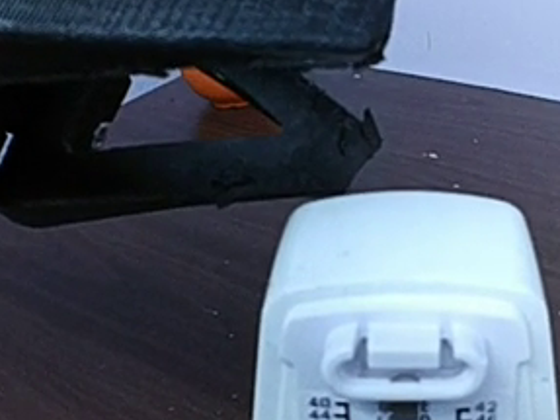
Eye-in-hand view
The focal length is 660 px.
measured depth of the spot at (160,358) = 366 millimetres
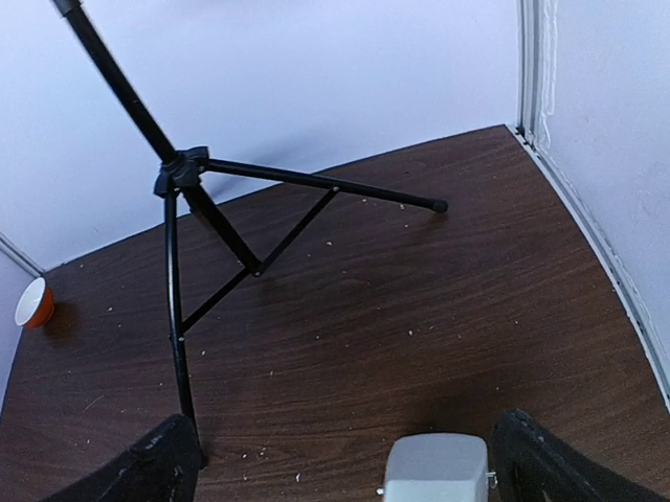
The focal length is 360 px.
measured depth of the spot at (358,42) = 434 millimetres
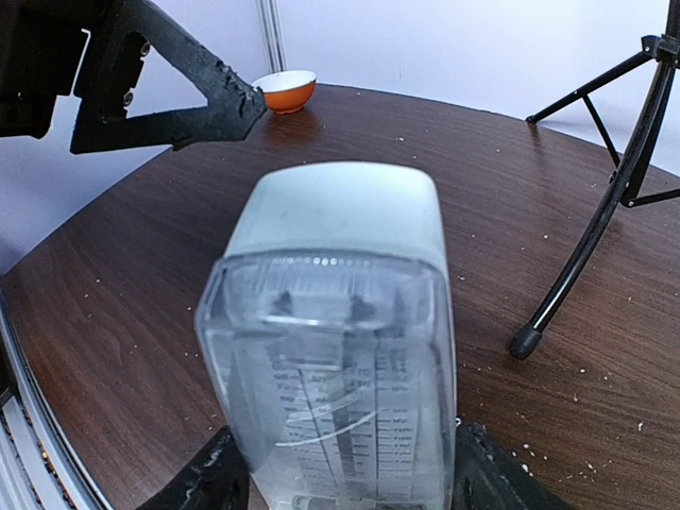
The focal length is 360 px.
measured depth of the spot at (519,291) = 286 millimetres
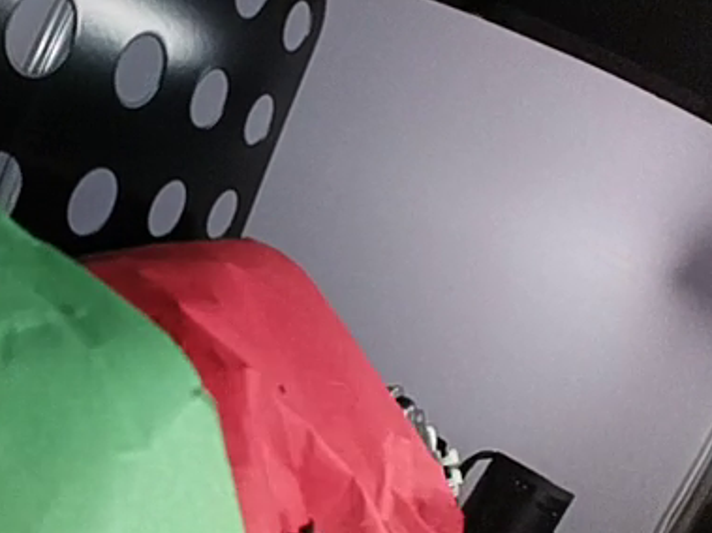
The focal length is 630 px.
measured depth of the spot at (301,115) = 763 millimetres
